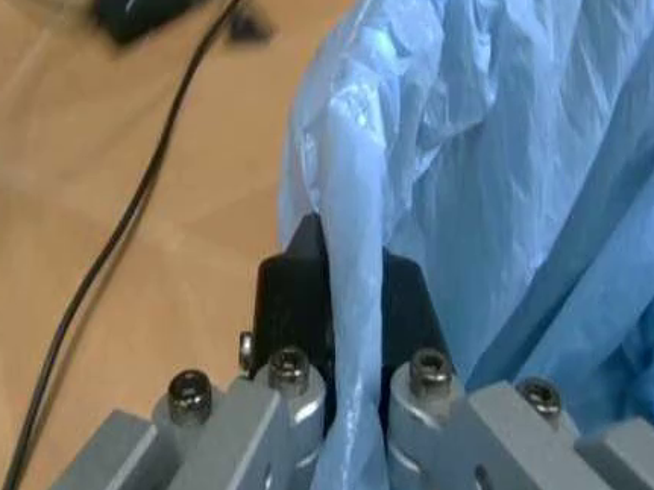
<question>Which object has the greater depth, the trash bin at x=568, y=152 or point x=103, y=70?</question>
<answer>point x=103, y=70</answer>
<question>Where along the depth axis is point x=252, y=140, counting from the camera in inches? No need to be exact.</question>
<answer>19 inches</answer>
<question>Camera-to-point x=481, y=261 range in inches? No need to be exact.</question>
<answer>6 inches</answer>
<question>Give me the range from the camera to point x=421, y=241. I need it in inches. No need to be exact.</question>
<answer>6 inches</answer>
<question>Estimate the distance between the camera and point x=381, y=299. I need it in inches. No need to be exact.</question>
<answer>4 inches</answer>
